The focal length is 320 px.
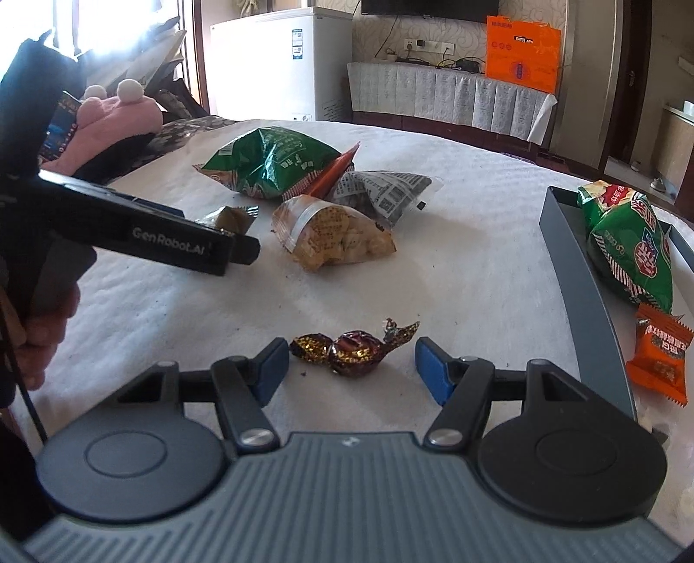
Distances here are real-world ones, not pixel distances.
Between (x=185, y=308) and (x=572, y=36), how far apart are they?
235.1 centimetres

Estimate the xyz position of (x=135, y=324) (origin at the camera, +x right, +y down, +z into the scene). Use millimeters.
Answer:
(-145, 39, 177)

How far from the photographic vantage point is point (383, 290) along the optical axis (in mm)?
208

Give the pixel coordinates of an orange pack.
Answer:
(662, 351)

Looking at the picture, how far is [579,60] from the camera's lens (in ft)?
4.373

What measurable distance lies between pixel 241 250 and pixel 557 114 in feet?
7.344

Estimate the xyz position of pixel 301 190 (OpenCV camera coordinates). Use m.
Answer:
(-0.045, -0.067, 0.275)

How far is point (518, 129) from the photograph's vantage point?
4.942 feet

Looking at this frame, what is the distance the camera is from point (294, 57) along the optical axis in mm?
1584

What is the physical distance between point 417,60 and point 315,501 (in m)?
2.393

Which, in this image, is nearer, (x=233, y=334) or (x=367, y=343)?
(x=367, y=343)

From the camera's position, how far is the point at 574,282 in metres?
0.181

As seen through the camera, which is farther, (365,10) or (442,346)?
(365,10)

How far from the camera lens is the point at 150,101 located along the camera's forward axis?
1.565 feet

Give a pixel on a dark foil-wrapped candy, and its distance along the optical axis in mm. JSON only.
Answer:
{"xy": [354, 347], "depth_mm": 155}

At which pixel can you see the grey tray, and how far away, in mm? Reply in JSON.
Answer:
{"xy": [577, 276], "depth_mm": 176}

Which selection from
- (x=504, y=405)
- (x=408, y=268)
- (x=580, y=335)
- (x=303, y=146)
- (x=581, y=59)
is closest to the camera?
(x=504, y=405)

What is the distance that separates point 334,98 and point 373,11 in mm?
743

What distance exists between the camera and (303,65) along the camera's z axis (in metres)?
1.601

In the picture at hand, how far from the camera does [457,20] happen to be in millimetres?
1577

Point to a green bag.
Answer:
(630, 246)

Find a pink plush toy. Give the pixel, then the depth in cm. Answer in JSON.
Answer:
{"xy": [116, 116], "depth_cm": 40.9}
